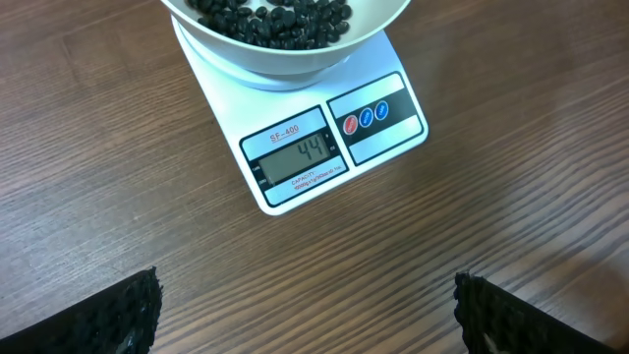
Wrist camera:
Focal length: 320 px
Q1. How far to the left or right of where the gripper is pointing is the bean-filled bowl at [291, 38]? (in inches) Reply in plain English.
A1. Looks like 0.7 in left.

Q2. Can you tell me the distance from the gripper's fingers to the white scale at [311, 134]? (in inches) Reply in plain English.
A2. Around 6.3 in, I'd say.

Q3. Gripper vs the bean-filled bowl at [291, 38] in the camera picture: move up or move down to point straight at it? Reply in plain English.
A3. Move up in the image.

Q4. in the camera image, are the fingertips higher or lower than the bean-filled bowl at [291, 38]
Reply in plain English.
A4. In the camera image, the fingertips appear lower than the bean-filled bowl at [291, 38].

